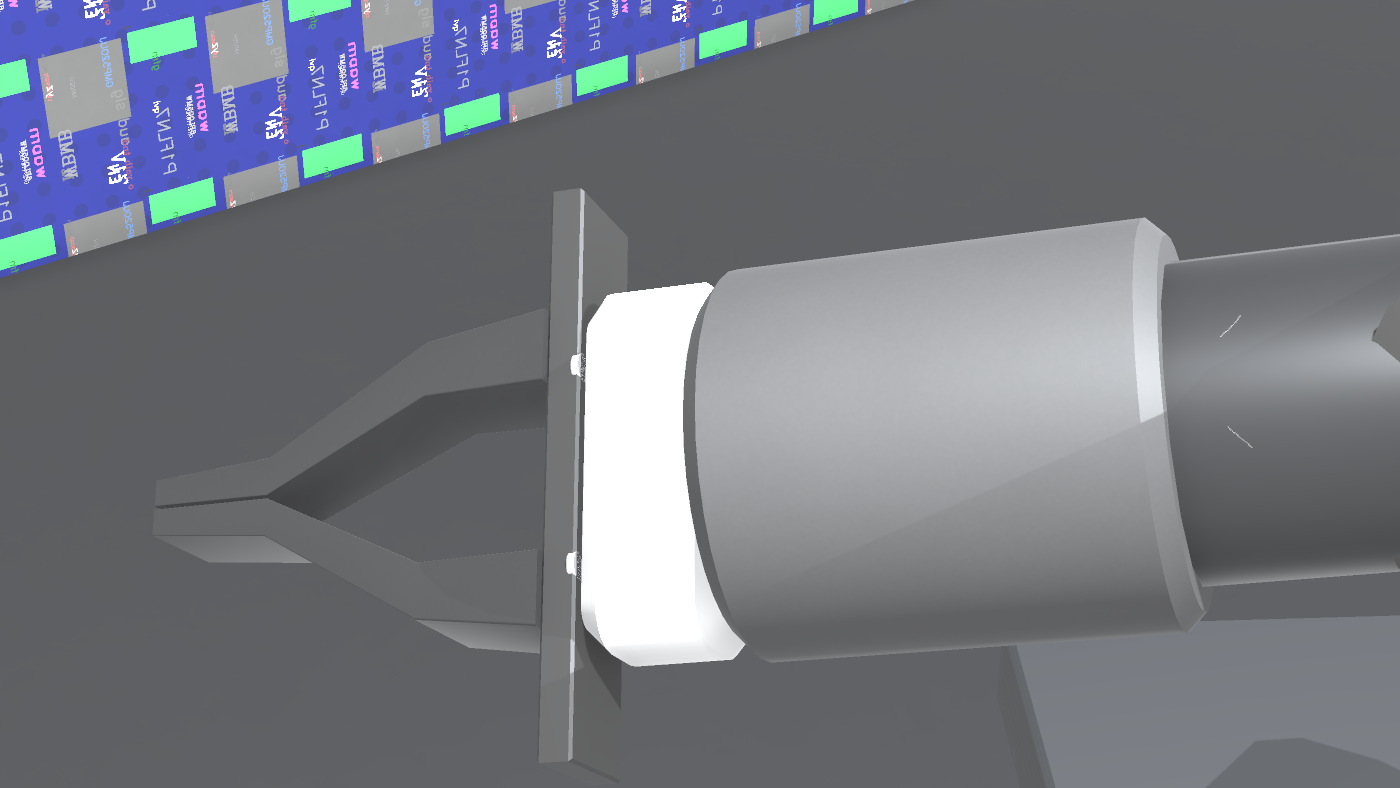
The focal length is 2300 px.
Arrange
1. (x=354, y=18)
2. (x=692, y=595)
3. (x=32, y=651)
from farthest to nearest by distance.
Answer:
(x=354, y=18), (x=32, y=651), (x=692, y=595)

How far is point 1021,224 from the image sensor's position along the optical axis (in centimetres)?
251.0

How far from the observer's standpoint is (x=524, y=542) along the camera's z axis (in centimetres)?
198.9

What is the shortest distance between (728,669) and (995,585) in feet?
4.959

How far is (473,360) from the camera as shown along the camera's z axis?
0.387 m

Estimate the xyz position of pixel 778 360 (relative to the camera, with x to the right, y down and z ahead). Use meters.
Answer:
(0.012, -0.005, 0.346)

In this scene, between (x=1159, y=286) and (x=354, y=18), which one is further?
(x=354, y=18)

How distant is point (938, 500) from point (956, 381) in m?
0.018

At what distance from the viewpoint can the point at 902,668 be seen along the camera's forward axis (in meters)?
1.841

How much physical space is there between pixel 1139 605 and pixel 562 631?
9.1cm

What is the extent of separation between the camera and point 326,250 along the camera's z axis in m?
2.452

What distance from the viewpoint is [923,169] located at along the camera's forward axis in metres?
2.627

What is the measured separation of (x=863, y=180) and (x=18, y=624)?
111.9cm

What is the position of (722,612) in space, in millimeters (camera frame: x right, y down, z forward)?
(4, 34, 358)

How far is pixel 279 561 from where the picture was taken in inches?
16.17

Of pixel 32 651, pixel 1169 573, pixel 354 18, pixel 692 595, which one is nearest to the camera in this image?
pixel 1169 573

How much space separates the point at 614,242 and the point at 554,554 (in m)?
0.062

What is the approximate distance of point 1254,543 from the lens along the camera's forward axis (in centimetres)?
33.6

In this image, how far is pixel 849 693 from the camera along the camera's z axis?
71.39 inches

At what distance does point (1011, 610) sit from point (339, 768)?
1.449m

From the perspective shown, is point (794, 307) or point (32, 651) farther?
point (32, 651)

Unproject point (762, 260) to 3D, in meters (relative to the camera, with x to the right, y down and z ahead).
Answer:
(0.066, -0.142, 2.436)
